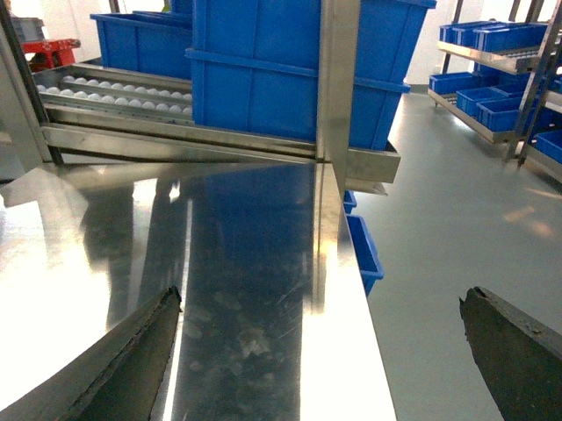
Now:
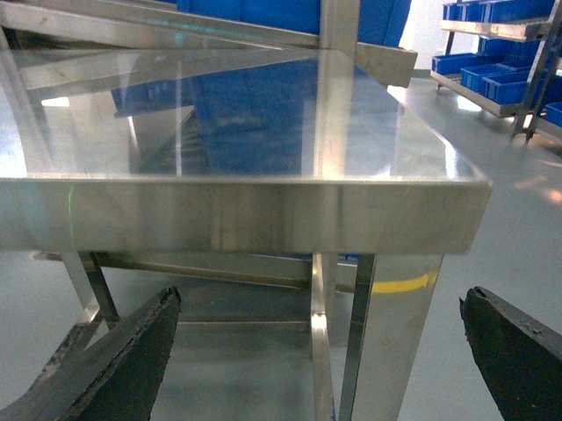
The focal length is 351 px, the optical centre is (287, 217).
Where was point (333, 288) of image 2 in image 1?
hidden
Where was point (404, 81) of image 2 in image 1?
[390, 177]
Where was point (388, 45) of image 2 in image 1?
[376, 148]
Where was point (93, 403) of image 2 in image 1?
on the gripper
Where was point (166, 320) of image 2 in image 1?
on the gripper
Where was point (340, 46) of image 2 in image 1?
[333, 159]
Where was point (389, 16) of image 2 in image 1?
[376, 127]
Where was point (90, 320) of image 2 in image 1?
hidden
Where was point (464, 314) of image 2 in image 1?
on the gripper
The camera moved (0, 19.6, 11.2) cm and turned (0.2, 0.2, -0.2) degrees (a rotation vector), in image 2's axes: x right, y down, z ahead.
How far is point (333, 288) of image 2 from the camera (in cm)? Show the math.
Match in image 1: hidden, so can't triangulate
Estimated depth: about 89.5 cm
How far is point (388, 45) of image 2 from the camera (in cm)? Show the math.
Match in image 1: (376, 148)
Lens distortion: small
Corrected for the turn = (376, 148) rotated by (-0.2, -0.2, 0.2) degrees = (375, 150)
Disparity in y = 150 - 45 = 105 px
Pixels from centre = 150 - 217 = -67 px
Depth = (focal length * move down - pixels from centre * move ahead) / disparity = (351 * 19.6 - (-67) * 11.2) / 105 = (6879.6 - (-750.4)) / 105 = 7630 / 105 = 72.7 cm
